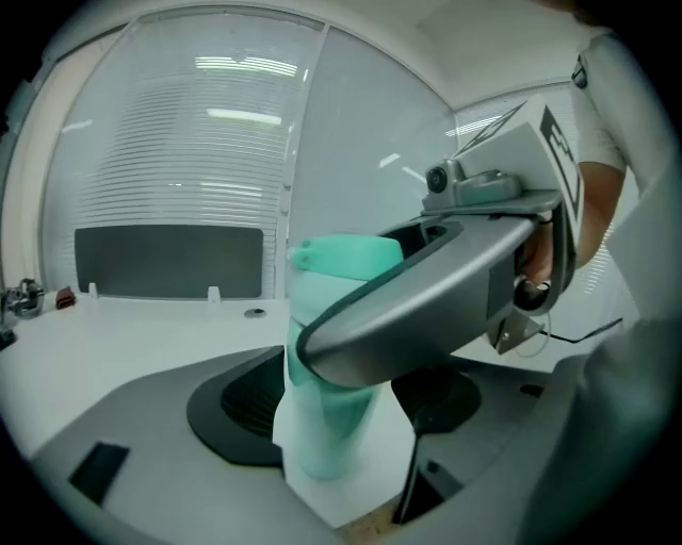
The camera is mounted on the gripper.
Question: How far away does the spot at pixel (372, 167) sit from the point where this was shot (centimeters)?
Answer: 68.4 cm

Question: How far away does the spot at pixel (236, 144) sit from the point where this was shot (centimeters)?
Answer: 42.4 cm

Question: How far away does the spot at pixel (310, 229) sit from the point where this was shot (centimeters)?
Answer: 61.3 cm

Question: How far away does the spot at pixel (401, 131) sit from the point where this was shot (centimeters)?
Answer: 72.2 cm

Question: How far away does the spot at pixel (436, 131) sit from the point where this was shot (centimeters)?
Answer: 86.5 cm

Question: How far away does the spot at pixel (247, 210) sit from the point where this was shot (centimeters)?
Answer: 49.5 cm

